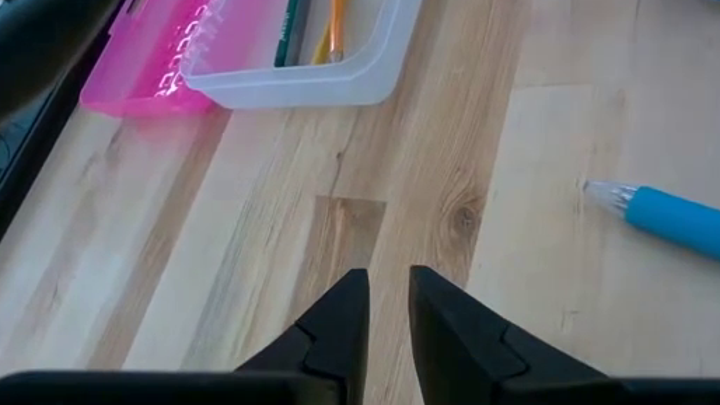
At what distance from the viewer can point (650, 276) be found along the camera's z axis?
0.145 meters

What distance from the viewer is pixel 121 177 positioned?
1.060ft

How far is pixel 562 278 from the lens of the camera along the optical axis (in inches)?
6.18

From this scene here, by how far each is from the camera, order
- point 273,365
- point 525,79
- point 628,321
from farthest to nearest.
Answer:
1. point 525,79
2. point 628,321
3. point 273,365

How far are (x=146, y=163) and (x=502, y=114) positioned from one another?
0.242 m

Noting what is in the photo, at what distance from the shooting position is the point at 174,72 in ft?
1.151

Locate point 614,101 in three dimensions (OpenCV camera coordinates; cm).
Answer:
(9.7, -3.8, 17.5)

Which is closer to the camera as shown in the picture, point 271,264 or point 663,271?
point 663,271

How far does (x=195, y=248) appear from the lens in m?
0.253

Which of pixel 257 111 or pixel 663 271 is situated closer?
pixel 663 271

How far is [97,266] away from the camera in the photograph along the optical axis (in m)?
0.291

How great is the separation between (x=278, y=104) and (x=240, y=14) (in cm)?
8.2

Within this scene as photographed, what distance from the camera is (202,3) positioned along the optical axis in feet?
1.226

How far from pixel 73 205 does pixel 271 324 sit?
0.753 feet

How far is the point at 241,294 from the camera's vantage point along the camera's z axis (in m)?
0.222

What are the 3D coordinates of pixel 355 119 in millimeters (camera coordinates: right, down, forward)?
(-3, -43, 236)

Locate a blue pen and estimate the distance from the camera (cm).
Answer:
(719, 234), 13.3 cm
